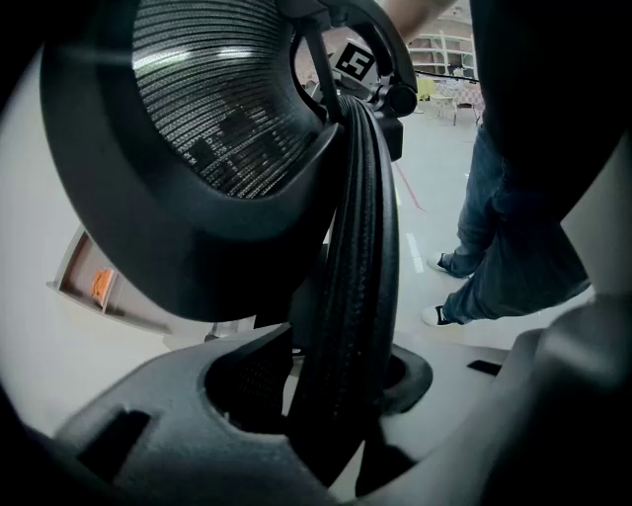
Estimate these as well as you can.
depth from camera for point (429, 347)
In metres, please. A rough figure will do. I'd estimate 0.65 m.
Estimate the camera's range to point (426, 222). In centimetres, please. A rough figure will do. I'd estimate 106 cm.
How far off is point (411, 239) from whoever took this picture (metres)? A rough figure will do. It's about 1.04 m away.
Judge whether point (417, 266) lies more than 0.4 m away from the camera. yep
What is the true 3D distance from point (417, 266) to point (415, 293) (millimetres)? About 196 mm.
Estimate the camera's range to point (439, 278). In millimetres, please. Around 842 mm.
